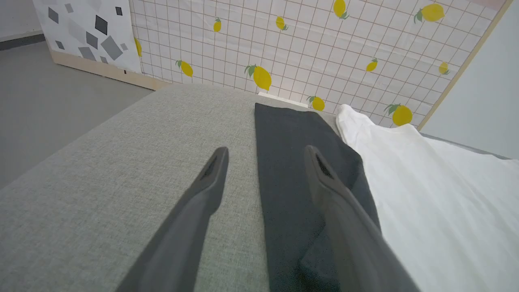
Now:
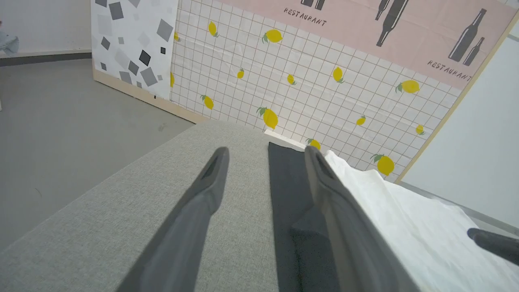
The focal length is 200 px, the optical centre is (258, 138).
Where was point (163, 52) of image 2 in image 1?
[119, 14]
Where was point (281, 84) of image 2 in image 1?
[269, 31]
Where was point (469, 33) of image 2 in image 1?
out of view
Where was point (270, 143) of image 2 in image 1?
[257, 105]
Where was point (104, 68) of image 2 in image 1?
[61, 47]
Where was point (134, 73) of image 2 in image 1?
[95, 46]
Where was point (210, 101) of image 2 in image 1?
[188, 67]
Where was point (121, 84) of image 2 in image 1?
[85, 63]
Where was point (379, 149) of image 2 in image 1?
[394, 98]
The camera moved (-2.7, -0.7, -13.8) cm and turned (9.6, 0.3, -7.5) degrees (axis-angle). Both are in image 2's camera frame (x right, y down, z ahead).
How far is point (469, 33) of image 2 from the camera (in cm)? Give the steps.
Match in image 1: out of view, so can't triangulate
Estimated depth ≈ 66.6 cm
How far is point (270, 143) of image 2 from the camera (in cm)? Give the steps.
Match in image 1: (257, 105)
Lens distortion: small
With the camera's turn undone = (257, 105) rotated by (-9.6, -0.3, 7.5) degrees = (258, 139)
Shift in x = 258 − 270 = -12 px
Pixels from centre = 258 − 258 = 0 px
Depth = (focal length × move right − pixels from centre × move ahead) / shift = (200 × (-2.7) − 0 × (-13.8)) / (-12) = (-540 − 0) / (-12) = -540 / (-12) = 45.0 cm
